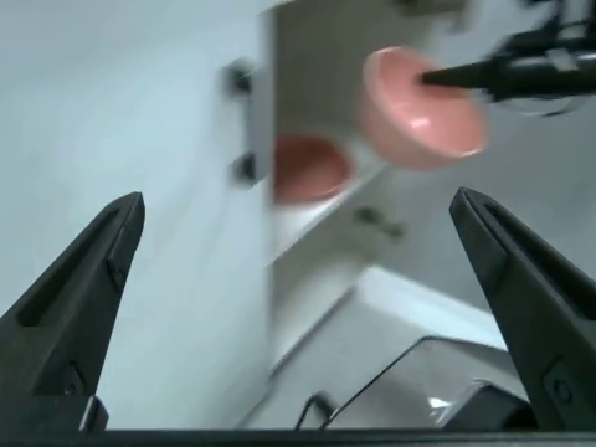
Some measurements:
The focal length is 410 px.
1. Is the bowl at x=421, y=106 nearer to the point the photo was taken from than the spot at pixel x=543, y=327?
no
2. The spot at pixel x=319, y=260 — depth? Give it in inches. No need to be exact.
35in
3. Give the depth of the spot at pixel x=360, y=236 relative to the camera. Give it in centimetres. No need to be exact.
91cm
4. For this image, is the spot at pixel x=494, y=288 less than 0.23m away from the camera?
yes
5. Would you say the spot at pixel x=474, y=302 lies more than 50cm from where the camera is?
yes
